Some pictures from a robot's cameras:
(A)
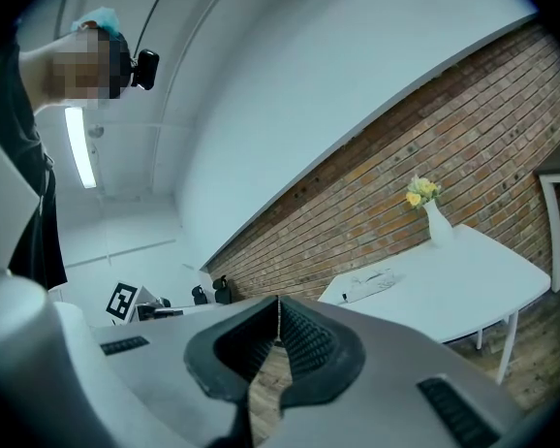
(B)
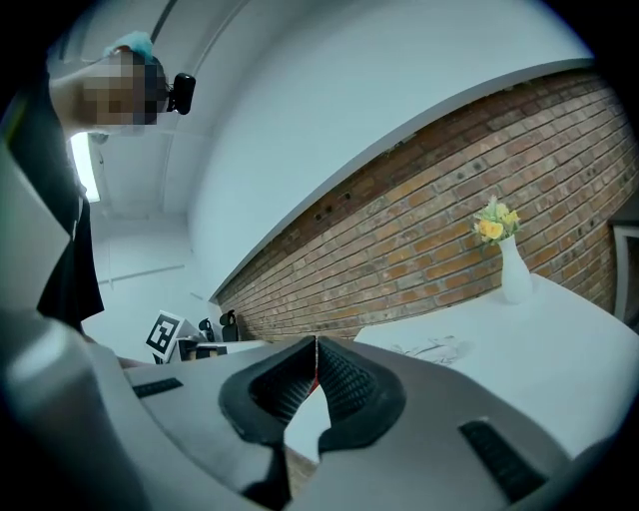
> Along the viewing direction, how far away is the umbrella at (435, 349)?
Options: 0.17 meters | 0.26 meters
0.26 meters
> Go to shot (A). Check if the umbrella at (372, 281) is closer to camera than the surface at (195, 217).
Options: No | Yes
Yes
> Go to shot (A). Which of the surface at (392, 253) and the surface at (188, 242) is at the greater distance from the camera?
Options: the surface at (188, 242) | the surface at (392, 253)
the surface at (188, 242)
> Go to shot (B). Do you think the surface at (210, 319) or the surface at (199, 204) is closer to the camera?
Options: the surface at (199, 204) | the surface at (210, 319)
the surface at (199, 204)
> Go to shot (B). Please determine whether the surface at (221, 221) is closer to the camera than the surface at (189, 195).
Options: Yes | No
Yes
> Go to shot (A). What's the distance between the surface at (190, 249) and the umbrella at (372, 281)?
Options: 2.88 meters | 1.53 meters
2.88 meters
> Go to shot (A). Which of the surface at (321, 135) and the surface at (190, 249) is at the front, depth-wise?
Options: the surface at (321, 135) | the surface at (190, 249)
the surface at (321, 135)
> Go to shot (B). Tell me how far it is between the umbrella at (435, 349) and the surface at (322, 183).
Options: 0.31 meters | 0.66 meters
0.66 meters
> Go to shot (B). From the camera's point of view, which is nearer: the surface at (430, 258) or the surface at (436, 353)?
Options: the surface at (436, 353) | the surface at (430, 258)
the surface at (436, 353)
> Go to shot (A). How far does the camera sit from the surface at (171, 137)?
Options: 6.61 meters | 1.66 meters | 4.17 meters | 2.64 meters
1.66 meters
